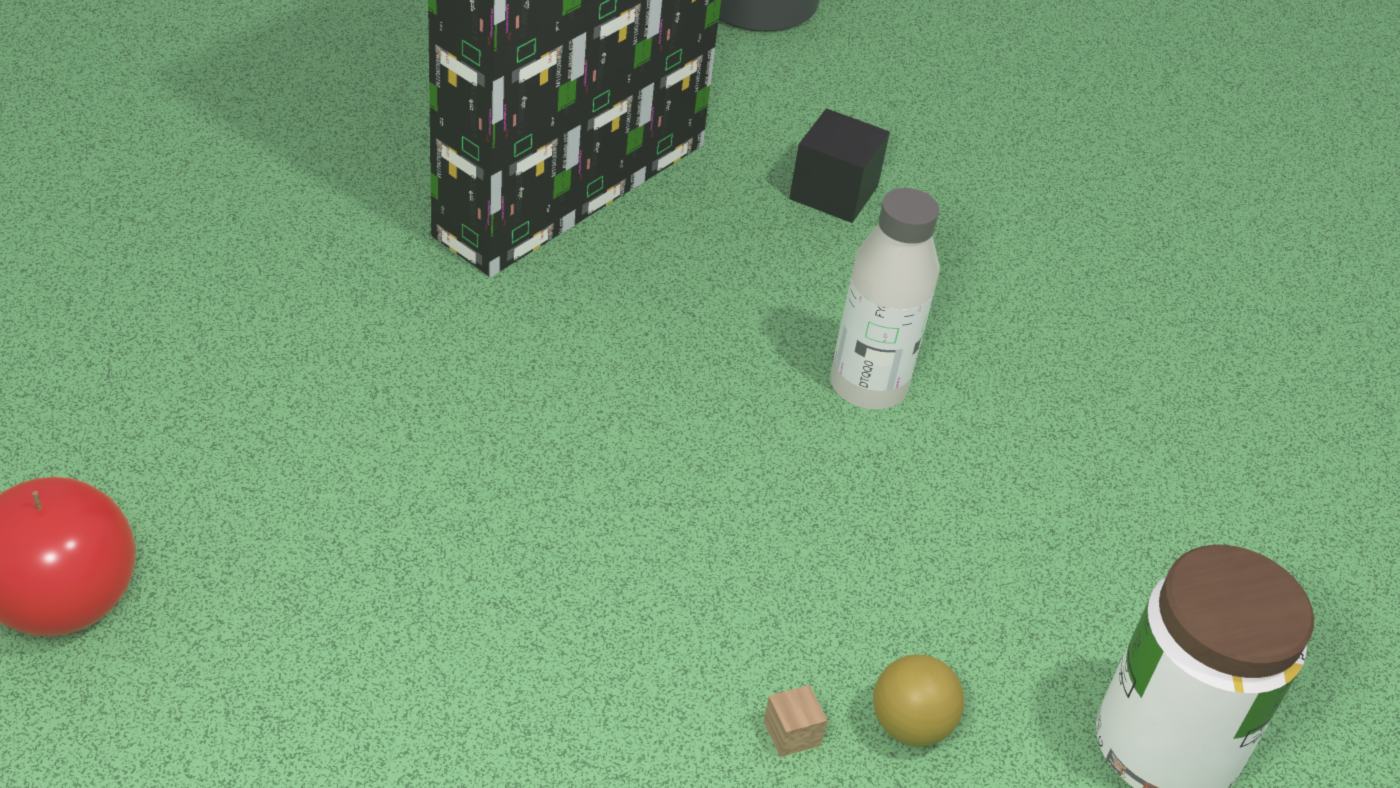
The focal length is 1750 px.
the ball real width = 4 centimeters
the bottle est. width = 4 centimeters
the cube near (838, 165)_width = 6 centimeters
distance from camera to the bottle = 93 centimeters
